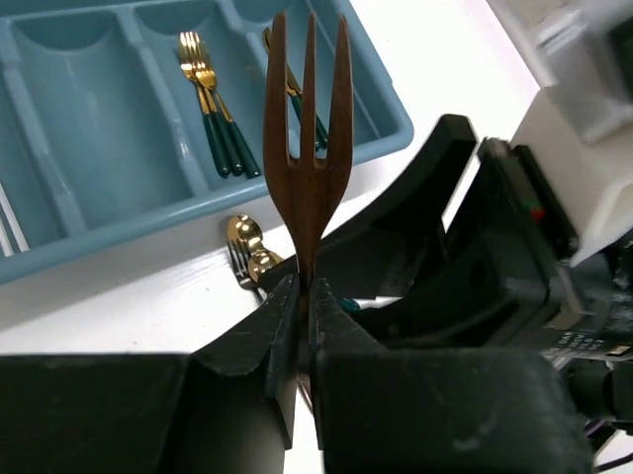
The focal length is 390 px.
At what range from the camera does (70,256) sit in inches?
12.51

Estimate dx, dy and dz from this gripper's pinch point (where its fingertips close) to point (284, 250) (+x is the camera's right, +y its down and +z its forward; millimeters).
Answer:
(-36, -7, 318)

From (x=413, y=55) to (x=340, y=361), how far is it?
0.69m

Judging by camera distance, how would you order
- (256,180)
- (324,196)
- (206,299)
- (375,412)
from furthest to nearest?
1. (206,299)
2. (256,180)
3. (324,196)
4. (375,412)

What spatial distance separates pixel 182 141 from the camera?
39.7cm

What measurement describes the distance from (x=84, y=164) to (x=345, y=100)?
39.1 centimetres

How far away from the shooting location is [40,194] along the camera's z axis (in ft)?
1.29

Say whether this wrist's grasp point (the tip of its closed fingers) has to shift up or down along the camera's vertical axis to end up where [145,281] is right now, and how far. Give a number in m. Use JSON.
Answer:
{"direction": "down", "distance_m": 0.026}

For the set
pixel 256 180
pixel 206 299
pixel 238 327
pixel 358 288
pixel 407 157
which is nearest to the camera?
pixel 238 327

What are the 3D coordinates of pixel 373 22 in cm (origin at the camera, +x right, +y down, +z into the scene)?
(8.7, -35.6, 61.9)

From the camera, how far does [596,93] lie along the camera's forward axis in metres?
0.10

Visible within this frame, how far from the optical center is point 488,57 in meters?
0.68

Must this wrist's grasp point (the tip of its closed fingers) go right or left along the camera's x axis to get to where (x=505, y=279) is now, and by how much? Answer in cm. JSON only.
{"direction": "right", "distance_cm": 5.9}

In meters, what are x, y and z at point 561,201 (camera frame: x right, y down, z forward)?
(0.080, -0.013, 0.126)

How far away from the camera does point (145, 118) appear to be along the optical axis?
44.0 cm

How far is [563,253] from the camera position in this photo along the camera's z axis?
4.79 inches

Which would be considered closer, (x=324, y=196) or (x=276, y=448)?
(x=276, y=448)

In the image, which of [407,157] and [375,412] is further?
[407,157]

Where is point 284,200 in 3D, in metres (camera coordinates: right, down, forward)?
(-0.011, -0.013, 0.123)

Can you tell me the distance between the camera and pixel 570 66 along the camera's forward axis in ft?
0.34

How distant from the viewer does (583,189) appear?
11.9 centimetres

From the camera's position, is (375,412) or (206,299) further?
(206,299)

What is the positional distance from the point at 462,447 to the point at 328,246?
14.8cm

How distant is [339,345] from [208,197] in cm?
30.9

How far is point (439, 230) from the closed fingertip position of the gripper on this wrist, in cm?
6.7

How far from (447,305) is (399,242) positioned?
5.0cm

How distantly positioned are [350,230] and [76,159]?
1.194 feet
